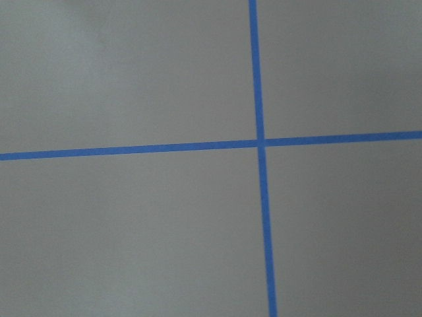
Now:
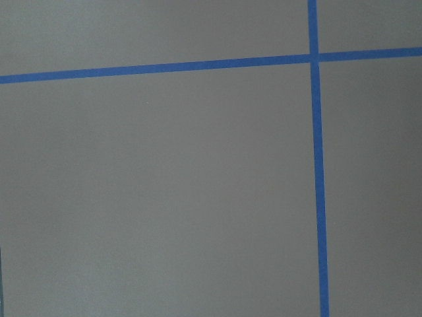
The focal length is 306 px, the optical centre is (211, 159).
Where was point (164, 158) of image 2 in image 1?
[130, 229]
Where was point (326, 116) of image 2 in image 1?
[273, 195]
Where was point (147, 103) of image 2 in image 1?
[117, 179]
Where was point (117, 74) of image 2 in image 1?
[92, 153]
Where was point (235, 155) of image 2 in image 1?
[192, 228]
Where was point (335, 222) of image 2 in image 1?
[282, 294]
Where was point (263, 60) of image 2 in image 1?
[217, 144]
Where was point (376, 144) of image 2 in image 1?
[319, 222]
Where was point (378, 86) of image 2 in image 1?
[320, 168]
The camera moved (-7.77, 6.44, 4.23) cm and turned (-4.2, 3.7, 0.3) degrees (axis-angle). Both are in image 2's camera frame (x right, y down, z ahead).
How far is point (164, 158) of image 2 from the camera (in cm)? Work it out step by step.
In image 1: (130, 229)
Lens distortion: small
With the camera's turn undone = (130, 229) rotated by (4.2, -3.7, -0.3) degrees = (110, 207)
Disparity in x = 110 - 164 = -54 px
Pixels from centre = 110 - 211 = -101 px
Depth = (focal length * move right - pixels from centre * move ahead) / disparity = (306 * (-7.77) - (-101) * 4.23) / (-54) = (-2377.62 - (-427.23)) / (-54) = -1950.39 / (-54) = 36.1 cm
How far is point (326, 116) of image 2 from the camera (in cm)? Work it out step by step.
In image 1: (273, 195)
Lens distortion: small
With the camera's turn undone = (273, 195) rotated by (4.2, -3.7, -0.3) degrees = (252, 172)
Disparity in x = 252 - 326 = -74 px
Pixels from centre = 252 - 211 = 41 px
Depth = (focal length * move right - pixels from centre * move ahead) / disparity = (306 * (-7.77) - 41 * 4.23) / (-74) = (-2377.62 - 173.43) / (-74) = -2551.05 / (-74) = 34.5 cm
